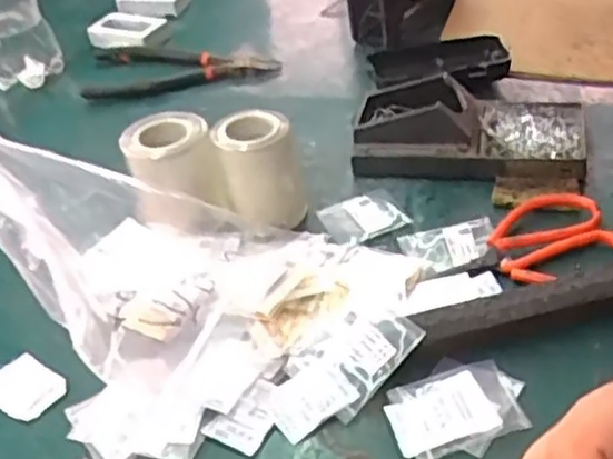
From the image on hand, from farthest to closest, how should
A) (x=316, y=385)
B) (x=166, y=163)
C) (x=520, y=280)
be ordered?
(x=166, y=163), (x=520, y=280), (x=316, y=385)

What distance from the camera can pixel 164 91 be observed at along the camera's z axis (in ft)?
2.161

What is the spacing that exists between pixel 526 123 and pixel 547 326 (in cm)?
18.9

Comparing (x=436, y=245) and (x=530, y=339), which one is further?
(x=436, y=245)

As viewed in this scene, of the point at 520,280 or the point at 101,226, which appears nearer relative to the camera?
the point at 520,280

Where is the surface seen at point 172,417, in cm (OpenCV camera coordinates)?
(-6.3, 9.2, 39.5)

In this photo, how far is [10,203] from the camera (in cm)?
40.4

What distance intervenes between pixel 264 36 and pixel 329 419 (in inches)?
17.93

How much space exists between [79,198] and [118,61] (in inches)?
9.81

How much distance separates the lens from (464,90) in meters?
0.548

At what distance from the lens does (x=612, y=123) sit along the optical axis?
550 millimetres

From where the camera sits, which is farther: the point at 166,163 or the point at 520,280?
the point at 166,163

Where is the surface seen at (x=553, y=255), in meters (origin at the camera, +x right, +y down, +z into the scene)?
(0.147, 0.015, 0.450)

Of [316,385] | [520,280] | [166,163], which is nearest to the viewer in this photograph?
[316,385]

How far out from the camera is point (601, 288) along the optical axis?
404 millimetres

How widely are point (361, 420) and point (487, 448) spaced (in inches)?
2.53

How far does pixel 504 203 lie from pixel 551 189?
0.033m

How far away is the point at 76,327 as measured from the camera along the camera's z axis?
38.0 cm

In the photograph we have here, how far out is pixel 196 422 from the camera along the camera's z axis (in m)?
0.393

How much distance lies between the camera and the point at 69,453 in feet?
1.294

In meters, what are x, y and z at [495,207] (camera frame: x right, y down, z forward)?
(0.123, -0.015, 0.497)

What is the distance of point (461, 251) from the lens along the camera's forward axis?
46.5 centimetres

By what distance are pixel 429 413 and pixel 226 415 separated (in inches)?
3.95
